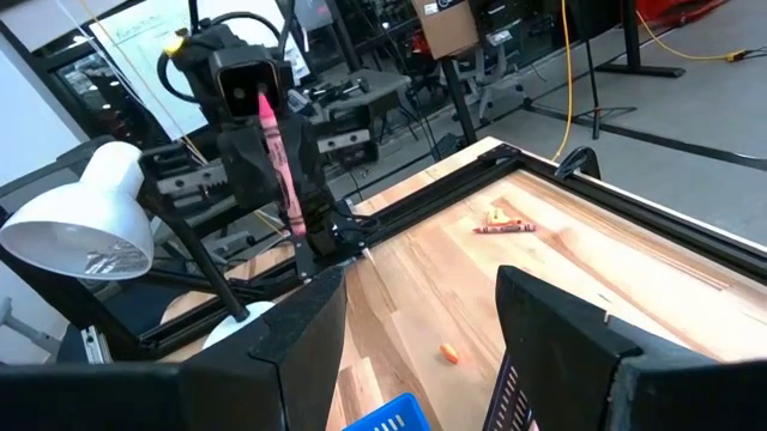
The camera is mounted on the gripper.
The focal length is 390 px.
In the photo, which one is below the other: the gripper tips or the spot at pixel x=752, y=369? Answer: the spot at pixel x=752, y=369
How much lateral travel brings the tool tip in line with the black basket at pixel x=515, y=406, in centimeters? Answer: 9.4cm right
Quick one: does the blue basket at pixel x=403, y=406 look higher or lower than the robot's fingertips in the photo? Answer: lower
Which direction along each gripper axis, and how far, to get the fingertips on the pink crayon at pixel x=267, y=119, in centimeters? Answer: 8.4cm left, 2.8cm up, 13.9cm forward
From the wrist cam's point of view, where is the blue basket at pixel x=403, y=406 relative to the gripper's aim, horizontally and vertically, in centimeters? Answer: 0.0cm left, 21.6cm down
